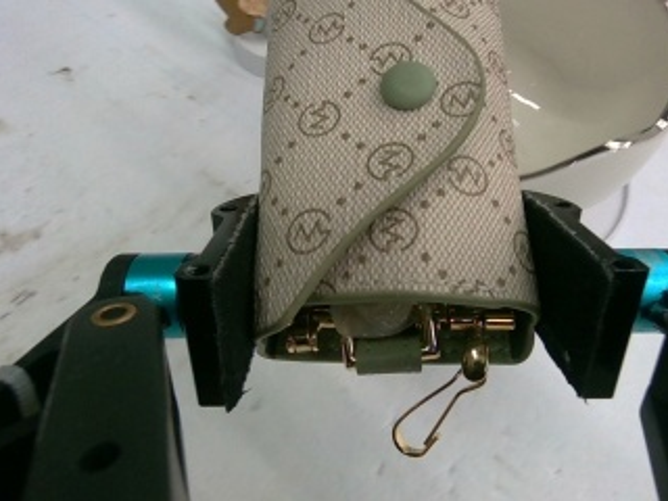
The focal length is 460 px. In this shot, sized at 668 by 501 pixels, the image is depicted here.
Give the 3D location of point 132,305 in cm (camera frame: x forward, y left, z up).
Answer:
(7.4, 3.2, -0.9)

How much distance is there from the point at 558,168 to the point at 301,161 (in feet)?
0.358

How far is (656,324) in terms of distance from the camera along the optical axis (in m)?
0.079

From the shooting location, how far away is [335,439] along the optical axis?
0.177 meters

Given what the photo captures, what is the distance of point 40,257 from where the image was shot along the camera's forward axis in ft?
0.672

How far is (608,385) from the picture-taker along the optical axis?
0.079 m

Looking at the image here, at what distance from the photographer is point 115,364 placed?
0.062 metres

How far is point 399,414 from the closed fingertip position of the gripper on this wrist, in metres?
0.095

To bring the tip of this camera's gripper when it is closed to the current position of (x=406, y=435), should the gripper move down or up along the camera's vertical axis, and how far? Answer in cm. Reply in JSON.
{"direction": "down", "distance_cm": 6.7}

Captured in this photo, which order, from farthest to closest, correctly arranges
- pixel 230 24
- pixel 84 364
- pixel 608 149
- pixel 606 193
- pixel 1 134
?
1. pixel 230 24
2. pixel 1 134
3. pixel 606 193
4. pixel 608 149
5. pixel 84 364

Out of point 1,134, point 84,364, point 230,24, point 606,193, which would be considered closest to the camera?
point 84,364

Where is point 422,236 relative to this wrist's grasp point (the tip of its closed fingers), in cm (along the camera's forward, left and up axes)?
(-3.7, -0.1, 0.9)

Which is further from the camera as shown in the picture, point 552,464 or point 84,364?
point 552,464

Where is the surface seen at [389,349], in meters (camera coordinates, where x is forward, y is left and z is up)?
(0.083, -0.010, -0.018)

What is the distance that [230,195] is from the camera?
0.231 metres

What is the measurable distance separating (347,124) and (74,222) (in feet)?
0.600

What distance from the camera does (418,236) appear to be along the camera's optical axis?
75mm

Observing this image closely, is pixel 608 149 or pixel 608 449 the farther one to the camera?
pixel 608 449

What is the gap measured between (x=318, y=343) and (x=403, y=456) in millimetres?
113

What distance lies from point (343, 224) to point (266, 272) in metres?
0.019

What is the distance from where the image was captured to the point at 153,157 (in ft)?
0.787

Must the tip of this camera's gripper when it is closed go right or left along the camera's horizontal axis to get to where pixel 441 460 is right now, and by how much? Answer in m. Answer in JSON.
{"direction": "right", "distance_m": 0.028}

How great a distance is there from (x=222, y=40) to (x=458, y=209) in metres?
0.269

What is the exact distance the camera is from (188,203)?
227mm

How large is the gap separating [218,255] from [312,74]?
0.128ft

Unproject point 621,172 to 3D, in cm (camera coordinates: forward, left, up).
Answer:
(15.9, -10.4, 2.8)

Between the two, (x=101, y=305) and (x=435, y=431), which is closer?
(x=101, y=305)
